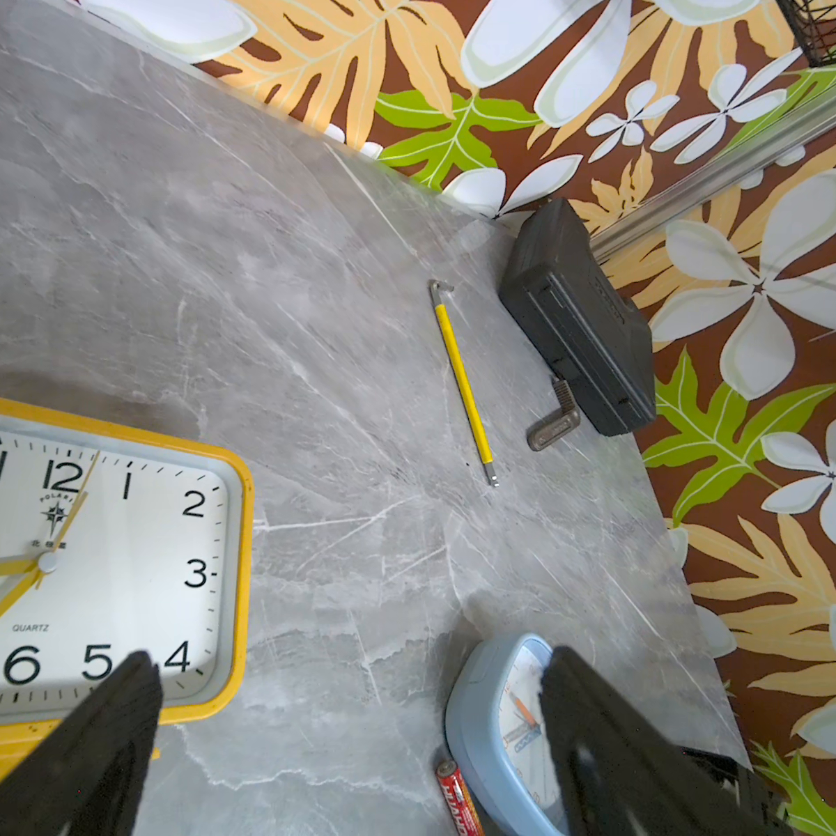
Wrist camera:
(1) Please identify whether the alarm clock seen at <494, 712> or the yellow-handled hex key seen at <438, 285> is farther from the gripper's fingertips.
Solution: the yellow-handled hex key
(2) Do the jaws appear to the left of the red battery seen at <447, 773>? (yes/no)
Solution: yes
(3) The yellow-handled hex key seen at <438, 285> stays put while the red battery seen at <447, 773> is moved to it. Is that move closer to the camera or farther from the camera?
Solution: farther
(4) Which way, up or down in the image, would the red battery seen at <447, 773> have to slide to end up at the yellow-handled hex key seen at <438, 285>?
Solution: up
